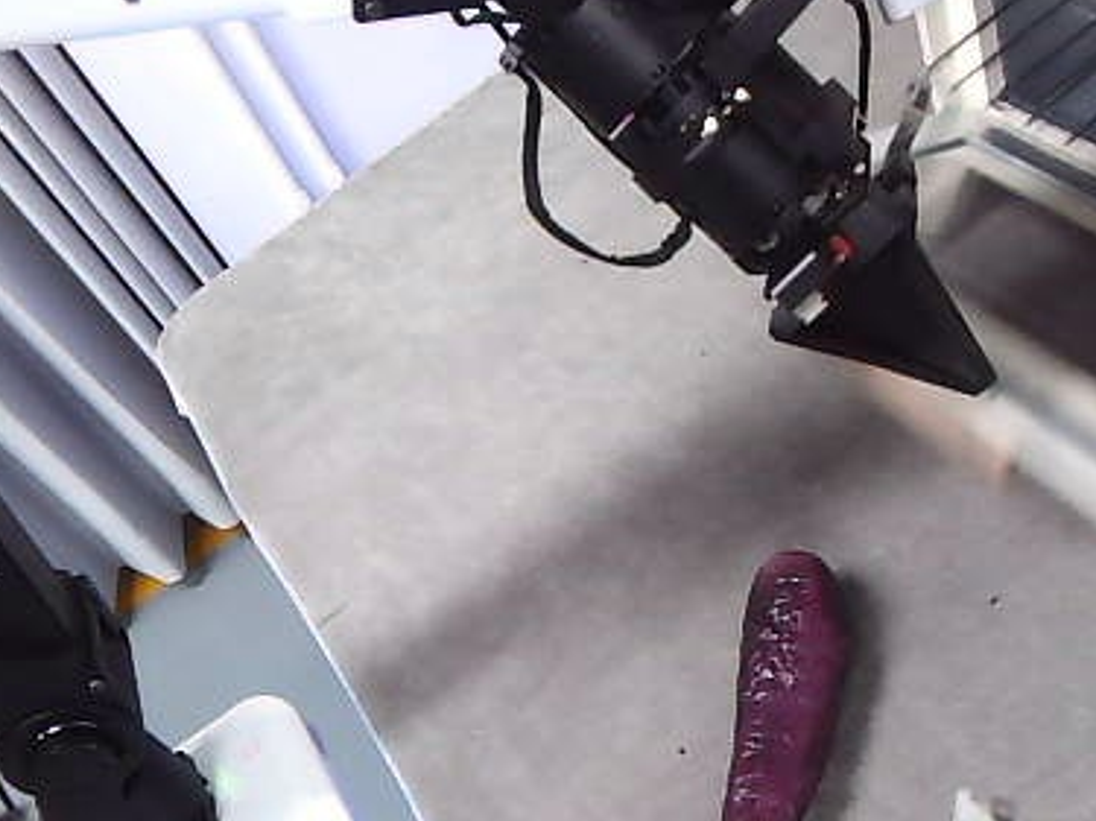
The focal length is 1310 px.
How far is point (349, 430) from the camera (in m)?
0.77
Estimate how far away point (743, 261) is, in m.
0.44
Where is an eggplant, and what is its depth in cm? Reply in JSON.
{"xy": [796, 641], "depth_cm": 53.4}
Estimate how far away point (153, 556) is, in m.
1.86
